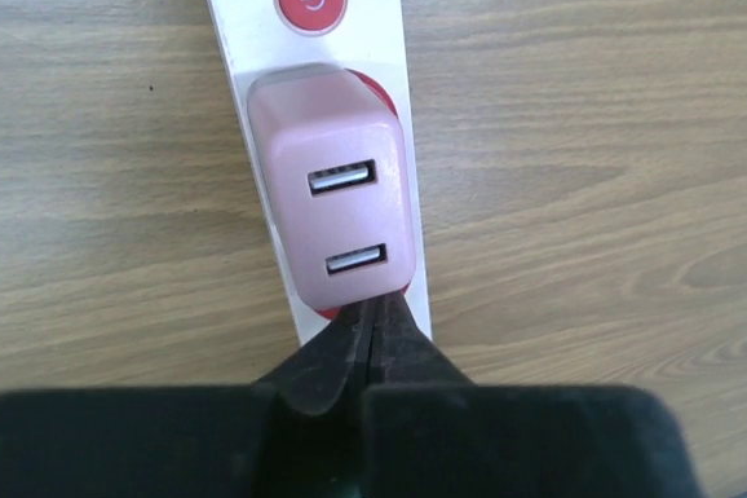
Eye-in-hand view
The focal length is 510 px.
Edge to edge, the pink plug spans 28 mm.
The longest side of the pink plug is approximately 56 mm.
